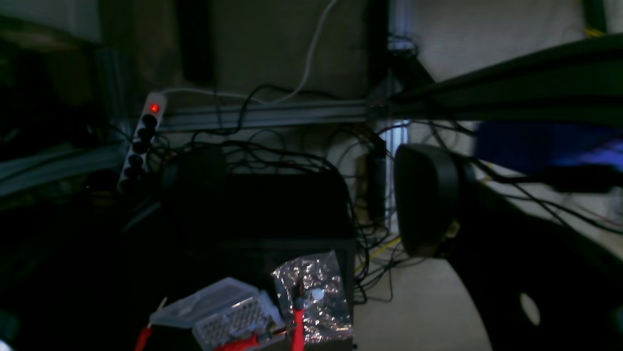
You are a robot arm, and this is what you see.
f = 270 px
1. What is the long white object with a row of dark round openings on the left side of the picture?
A power strip
2. How far does the spot at (156,83) lie from the point of view of this shot? Report lengths in centimeters.
84.6 cm
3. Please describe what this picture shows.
The picture shows a dimly lit work area, with dark gripper parts at the sides, tangled black cables across the middle, and a clear plastic container beside a shiny bag near the bottom.
4. i need the depth for the spot at (139,158)
Report lengths in centimeters.
76.4 cm
5. Can you tell me whether the power strip located at (142,139) or the point located at (219,311) is closer to the camera?
The point located at (219,311)
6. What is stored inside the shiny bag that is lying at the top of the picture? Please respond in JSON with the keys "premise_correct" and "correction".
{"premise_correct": false, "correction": "The shiny bag is near the bottom of the picture, not at the top."}
7. Has the spot at (379,107) got more than 35 cm of space between it and the camera? Answer yes or no.
Yes
